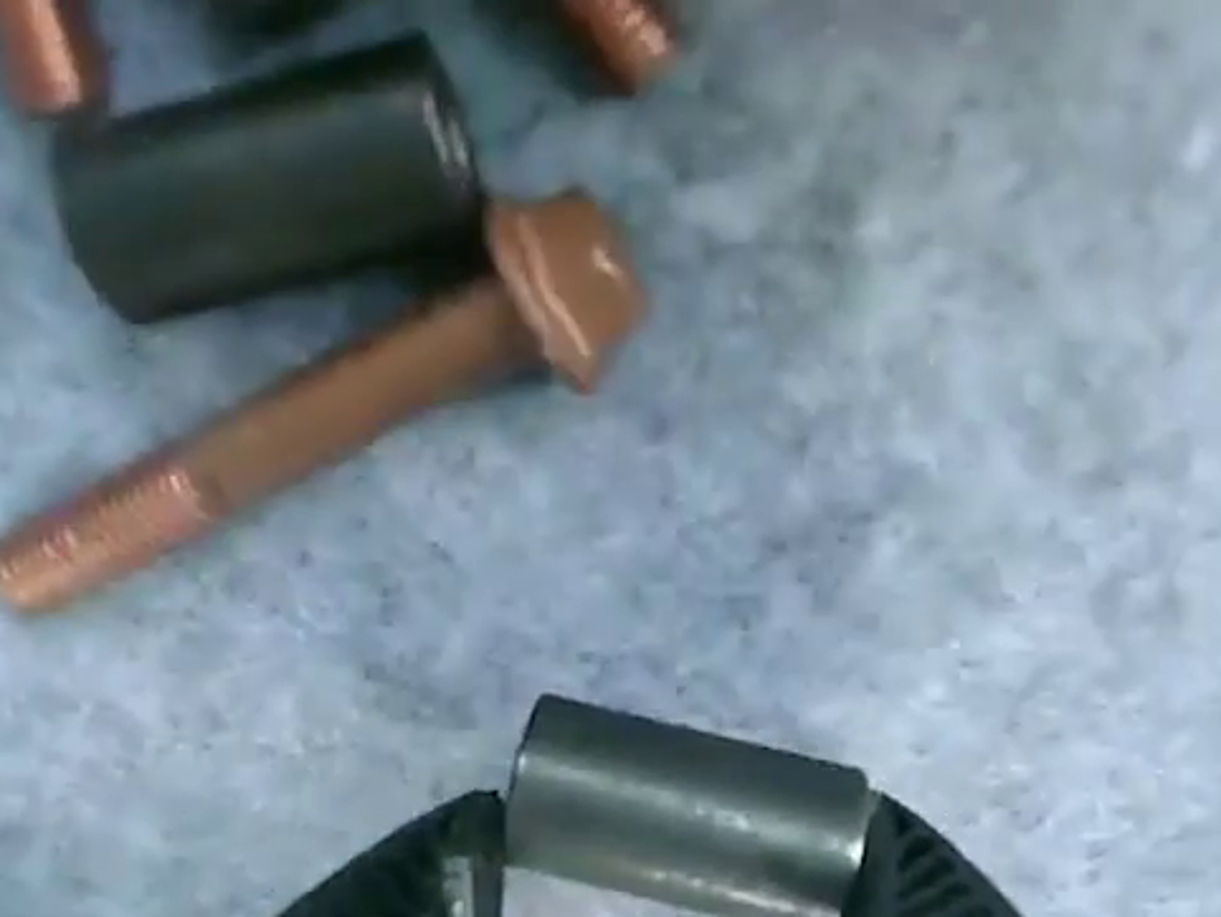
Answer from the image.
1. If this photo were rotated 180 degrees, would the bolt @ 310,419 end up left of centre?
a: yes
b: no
b: no
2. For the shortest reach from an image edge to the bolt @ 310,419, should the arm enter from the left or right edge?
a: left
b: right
a: left
